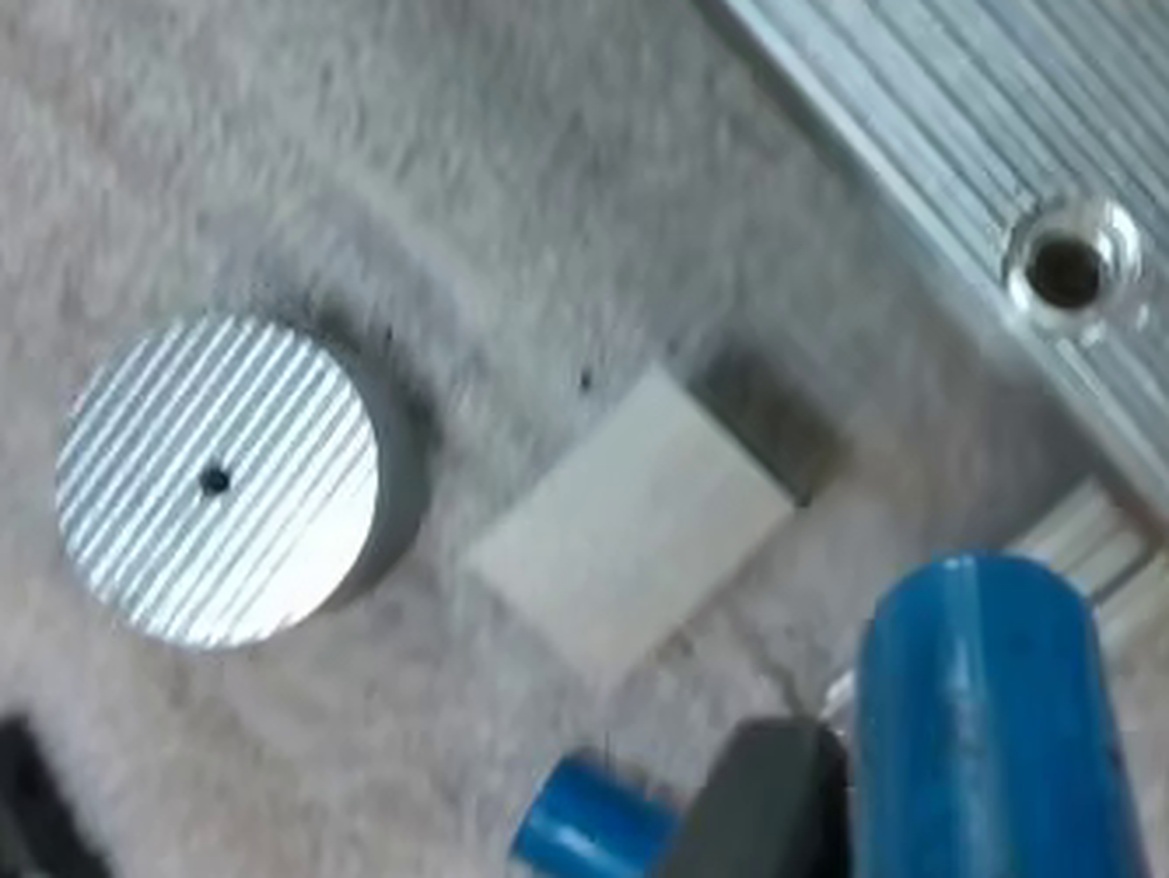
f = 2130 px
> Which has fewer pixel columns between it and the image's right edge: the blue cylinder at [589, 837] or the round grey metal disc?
the blue cylinder
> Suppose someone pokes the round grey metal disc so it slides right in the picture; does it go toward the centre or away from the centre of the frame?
toward the centre
